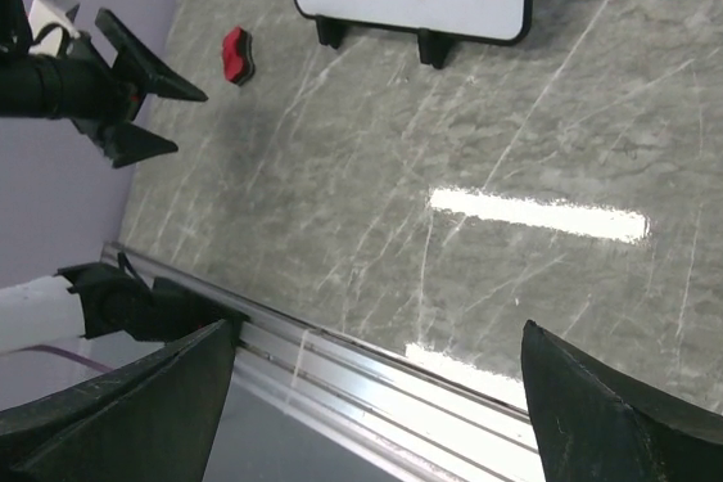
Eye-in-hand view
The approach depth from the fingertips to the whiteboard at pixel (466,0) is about 0.35 meters.
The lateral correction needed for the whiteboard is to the right.
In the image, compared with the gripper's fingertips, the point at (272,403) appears lower.
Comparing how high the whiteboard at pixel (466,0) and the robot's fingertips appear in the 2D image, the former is higher.
